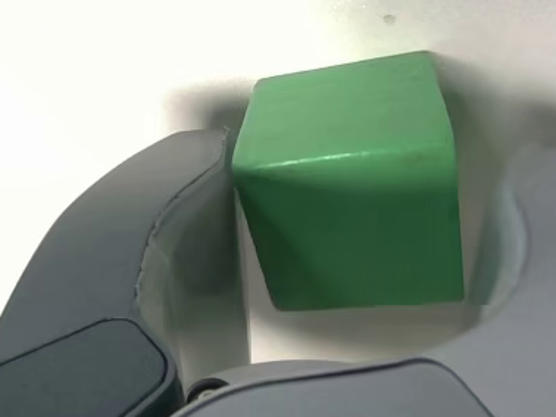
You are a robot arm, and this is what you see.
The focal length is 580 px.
more distant: the spot at column 339, row 324 or the spot at column 103, row 5:
the spot at column 339, row 324
more distant: the spot at column 315, row 240 or the spot at column 11, row 229:
the spot at column 11, row 229
3D dist the spot at column 339, row 324 to the spot at column 103, row 5:
0.117 meters
